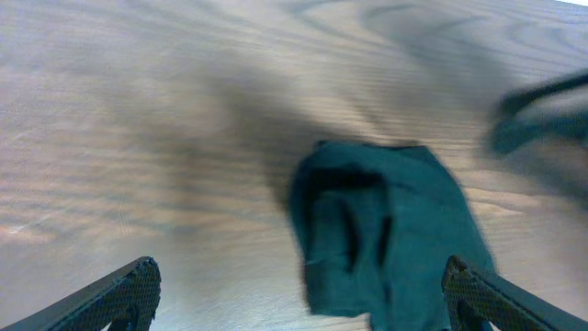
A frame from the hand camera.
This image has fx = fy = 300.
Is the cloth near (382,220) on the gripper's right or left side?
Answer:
Right.
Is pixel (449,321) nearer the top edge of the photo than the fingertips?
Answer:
No.
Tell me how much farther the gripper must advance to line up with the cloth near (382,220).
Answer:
133 mm.
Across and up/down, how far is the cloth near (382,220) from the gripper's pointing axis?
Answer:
Right by 72 mm; down by 77 mm.
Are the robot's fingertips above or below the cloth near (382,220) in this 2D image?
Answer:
Below.
